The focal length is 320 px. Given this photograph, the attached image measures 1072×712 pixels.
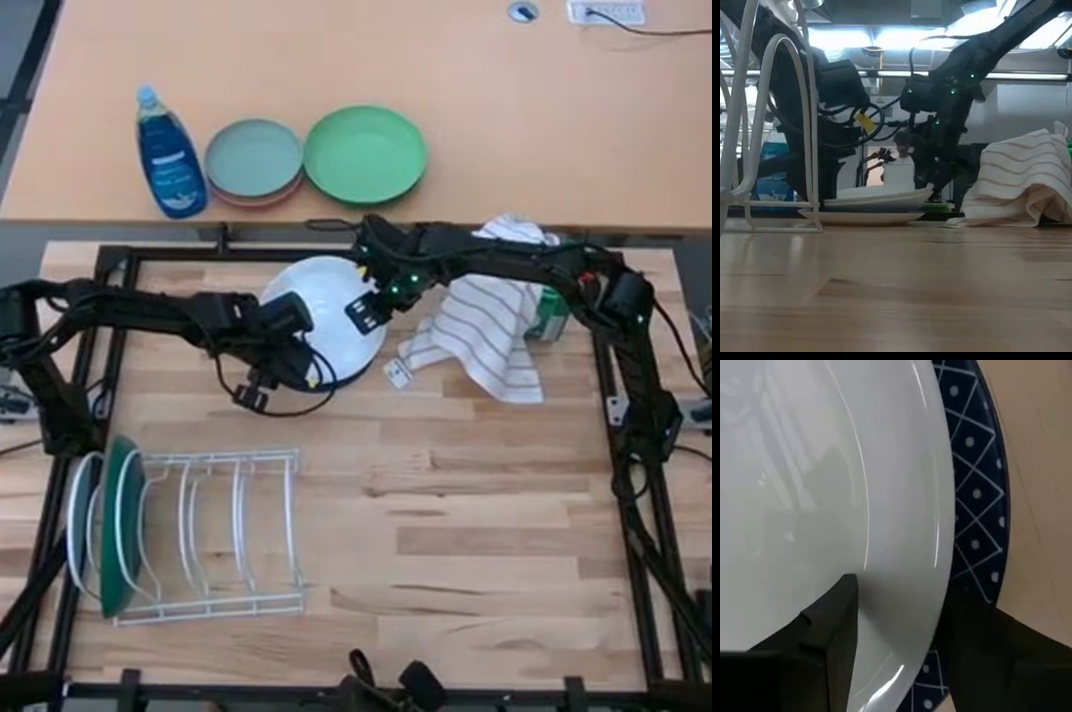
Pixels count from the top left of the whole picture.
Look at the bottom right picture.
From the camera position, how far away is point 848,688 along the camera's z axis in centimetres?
8.7

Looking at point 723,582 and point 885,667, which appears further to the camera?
point 723,582

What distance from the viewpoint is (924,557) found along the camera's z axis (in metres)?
0.101

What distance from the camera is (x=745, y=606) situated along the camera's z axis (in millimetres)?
133

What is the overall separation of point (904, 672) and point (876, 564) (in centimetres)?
3.8

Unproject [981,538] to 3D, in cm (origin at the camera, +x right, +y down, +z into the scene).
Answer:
(2.5, 0.1, 9.8)

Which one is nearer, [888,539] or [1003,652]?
[1003,652]

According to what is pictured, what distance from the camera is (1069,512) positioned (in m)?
0.101

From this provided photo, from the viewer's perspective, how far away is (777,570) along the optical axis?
127mm

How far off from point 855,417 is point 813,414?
17 mm

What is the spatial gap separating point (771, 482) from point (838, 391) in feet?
0.143

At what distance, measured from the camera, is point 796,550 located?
123mm

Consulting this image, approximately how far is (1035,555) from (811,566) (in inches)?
3.11

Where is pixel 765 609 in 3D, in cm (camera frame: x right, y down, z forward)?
(-5.6, 3.2, 13.1)

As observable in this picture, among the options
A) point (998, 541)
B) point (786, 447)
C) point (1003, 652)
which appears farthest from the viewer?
point (786, 447)

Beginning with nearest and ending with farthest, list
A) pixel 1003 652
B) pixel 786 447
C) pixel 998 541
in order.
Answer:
pixel 1003 652 < pixel 998 541 < pixel 786 447

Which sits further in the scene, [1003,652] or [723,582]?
[723,582]

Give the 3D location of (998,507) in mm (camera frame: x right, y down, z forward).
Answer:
(29, -8, 94)

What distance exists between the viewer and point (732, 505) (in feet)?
0.414

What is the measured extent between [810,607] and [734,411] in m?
0.088

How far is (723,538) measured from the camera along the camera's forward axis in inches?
5.09

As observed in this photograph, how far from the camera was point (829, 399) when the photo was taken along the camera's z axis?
0.108 metres

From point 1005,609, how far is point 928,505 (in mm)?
43
